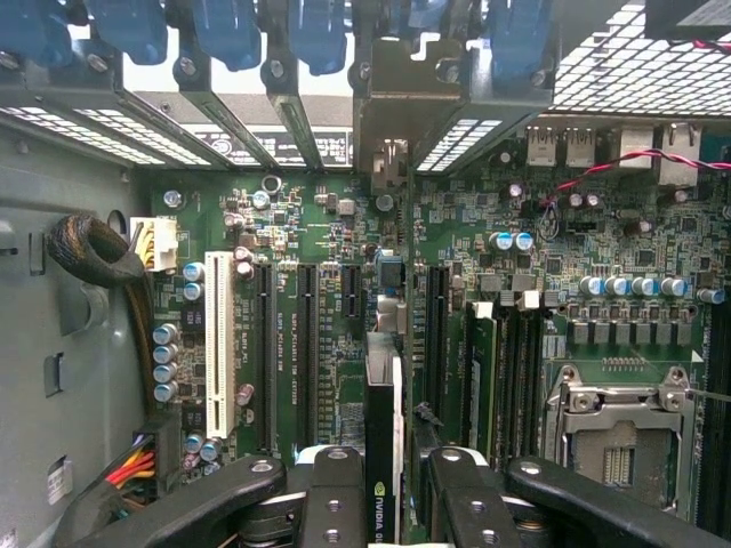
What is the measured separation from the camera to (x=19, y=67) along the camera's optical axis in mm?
101

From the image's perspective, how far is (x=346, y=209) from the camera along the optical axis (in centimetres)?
21.1

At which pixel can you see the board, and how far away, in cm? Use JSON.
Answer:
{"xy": [332, 228], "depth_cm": 21.5}

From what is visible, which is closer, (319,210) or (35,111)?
(35,111)

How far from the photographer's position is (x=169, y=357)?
0.210 m

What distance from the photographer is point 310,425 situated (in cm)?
21.9

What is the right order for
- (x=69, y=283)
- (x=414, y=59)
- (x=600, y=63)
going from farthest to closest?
(x=69, y=283) → (x=600, y=63) → (x=414, y=59)

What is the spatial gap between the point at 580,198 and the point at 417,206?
75 millimetres

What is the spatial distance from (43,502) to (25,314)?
0.216 ft

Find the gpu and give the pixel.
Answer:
[383, 458]

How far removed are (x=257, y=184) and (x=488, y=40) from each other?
0.137 metres

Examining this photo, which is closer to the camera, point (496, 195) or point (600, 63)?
point (600, 63)

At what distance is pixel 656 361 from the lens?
0.730ft

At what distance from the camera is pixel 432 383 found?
0.217m

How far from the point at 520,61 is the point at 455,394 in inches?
6.36

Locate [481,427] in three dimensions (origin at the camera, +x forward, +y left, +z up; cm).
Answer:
(21.5, -5.6, -7.1)

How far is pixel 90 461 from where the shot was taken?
7.00 inches

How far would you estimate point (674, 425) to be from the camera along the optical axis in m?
0.221

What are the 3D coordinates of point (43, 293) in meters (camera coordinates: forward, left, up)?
(0.150, 0.108, -0.005)
